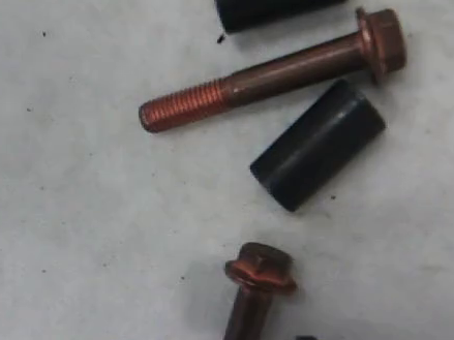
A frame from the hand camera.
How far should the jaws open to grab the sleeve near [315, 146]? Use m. 0.017
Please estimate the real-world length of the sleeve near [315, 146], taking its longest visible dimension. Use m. 0.033
